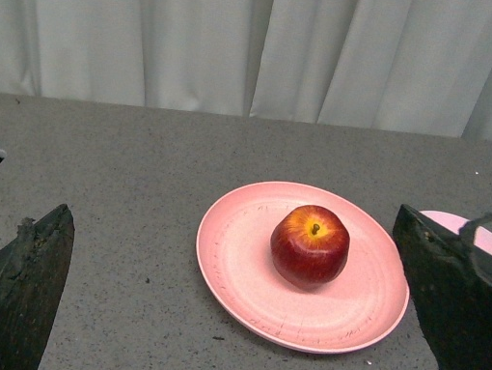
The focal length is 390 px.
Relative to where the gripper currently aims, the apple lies 0.103 meters right and 0.203 meters down.
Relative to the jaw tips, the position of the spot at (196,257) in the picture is lower.
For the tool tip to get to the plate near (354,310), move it 0.155 meters right, 0.274 meters down and 0.177 meters forward.
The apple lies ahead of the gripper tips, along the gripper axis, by 0.200 meters.
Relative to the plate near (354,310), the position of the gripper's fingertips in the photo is higher.
